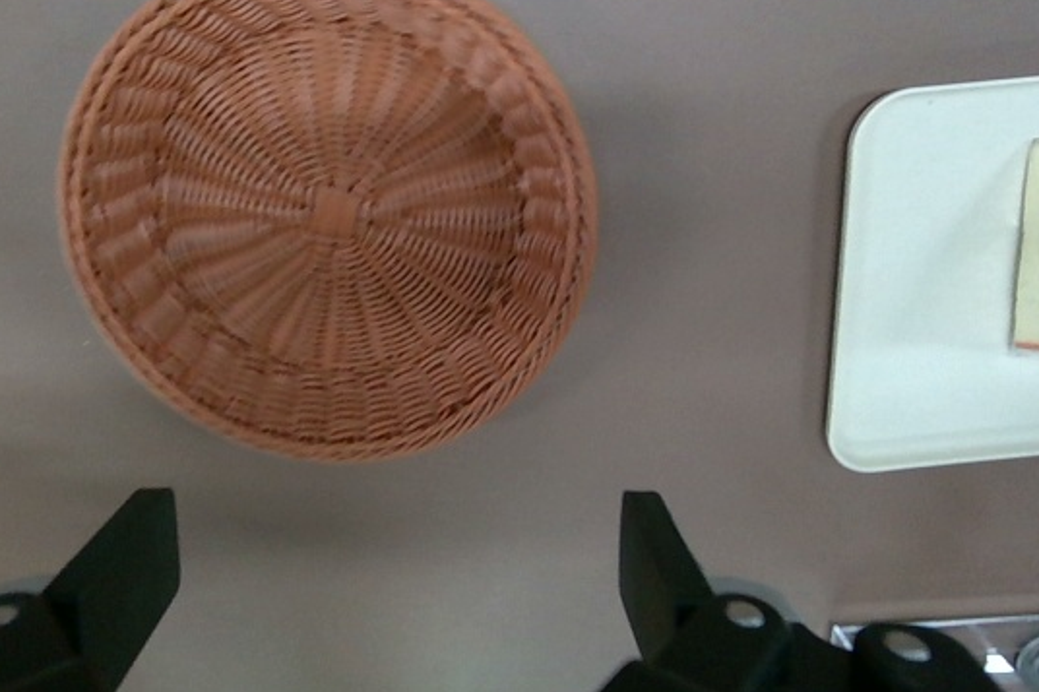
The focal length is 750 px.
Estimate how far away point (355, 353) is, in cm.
48.2
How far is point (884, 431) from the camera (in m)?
0.52
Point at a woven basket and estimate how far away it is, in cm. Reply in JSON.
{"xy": [328, 216], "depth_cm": 45.4}
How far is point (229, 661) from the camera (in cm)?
58.2
